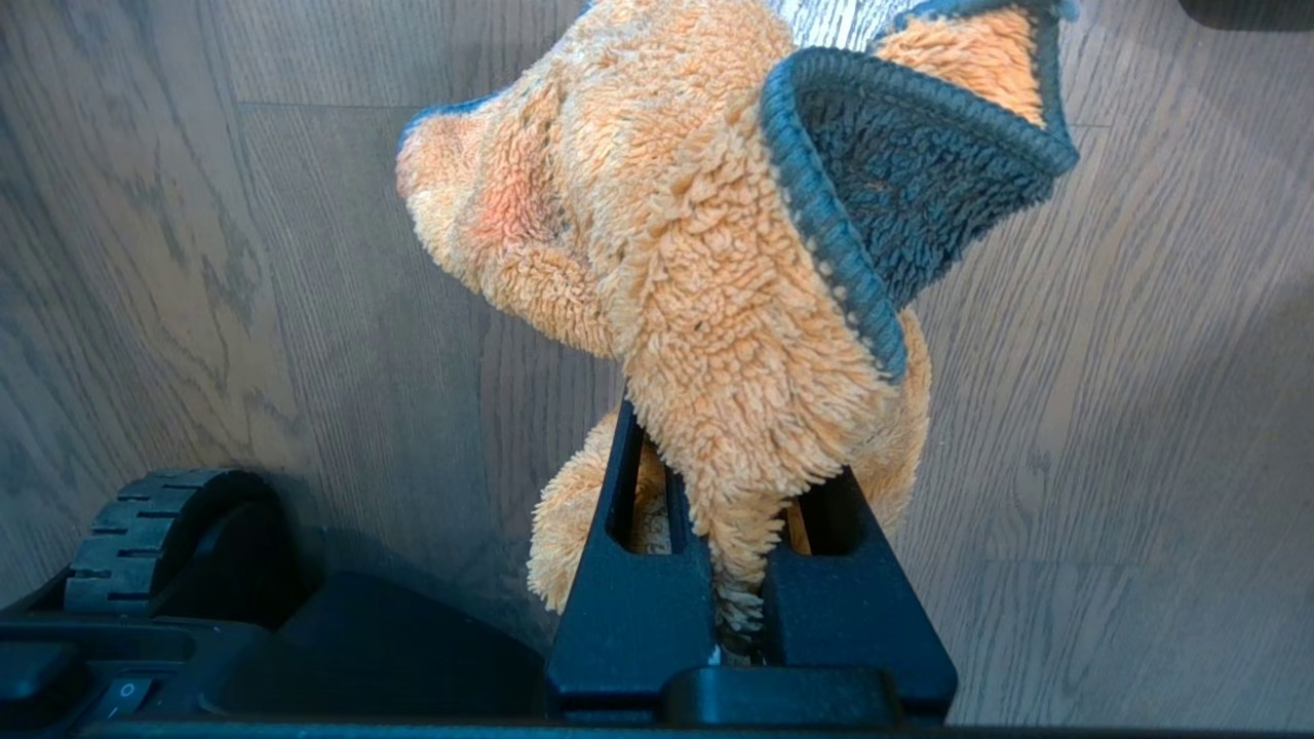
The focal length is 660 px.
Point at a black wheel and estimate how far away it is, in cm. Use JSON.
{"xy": [152, 524], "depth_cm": 39.1}
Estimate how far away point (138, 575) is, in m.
0.37
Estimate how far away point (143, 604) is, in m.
0.37
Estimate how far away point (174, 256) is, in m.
0.42
